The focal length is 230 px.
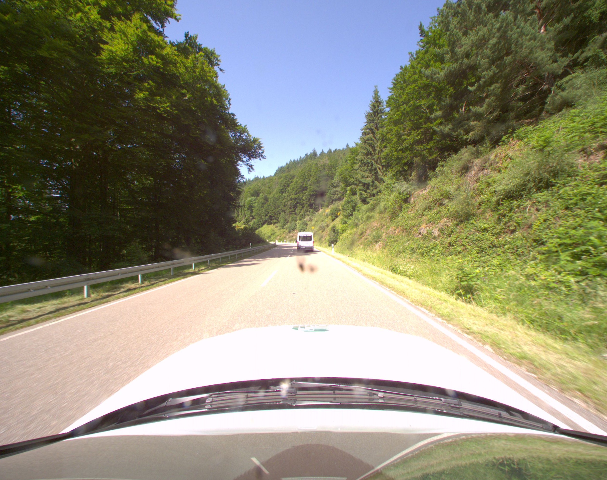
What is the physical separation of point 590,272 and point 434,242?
7936 mm

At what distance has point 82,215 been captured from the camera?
14.6 m

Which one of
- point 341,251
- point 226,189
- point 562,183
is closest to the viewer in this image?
point 562,183

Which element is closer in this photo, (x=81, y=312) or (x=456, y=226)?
(x=81, y=312)

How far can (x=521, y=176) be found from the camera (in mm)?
9311

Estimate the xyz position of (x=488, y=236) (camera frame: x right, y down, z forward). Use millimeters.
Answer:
(8033, -99, 10099)

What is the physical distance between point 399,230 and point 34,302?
21.7 metres

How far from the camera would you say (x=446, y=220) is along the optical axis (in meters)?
13.5

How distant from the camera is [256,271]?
11.6 meters

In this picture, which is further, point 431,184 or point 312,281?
point 431,184

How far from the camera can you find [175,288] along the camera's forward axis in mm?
7761

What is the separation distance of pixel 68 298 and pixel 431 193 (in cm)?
2363

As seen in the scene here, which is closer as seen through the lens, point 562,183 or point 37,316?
point 37,316

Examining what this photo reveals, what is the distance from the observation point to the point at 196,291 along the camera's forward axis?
7.13 meters

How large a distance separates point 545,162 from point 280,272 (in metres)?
11.5

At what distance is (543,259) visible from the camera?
6371 millimetres

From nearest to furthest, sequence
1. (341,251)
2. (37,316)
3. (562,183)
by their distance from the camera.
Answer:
(37,316), (562,183), (341,251)

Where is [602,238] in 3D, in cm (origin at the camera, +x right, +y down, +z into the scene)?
(703, 1, 542)

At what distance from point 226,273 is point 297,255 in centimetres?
1198

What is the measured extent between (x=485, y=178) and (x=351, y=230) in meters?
23.4

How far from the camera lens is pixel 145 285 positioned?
8.19 metres

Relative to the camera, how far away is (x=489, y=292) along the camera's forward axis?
6.04 m

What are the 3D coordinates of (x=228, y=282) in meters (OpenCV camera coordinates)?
(-2.97, 1.63, 8.56)
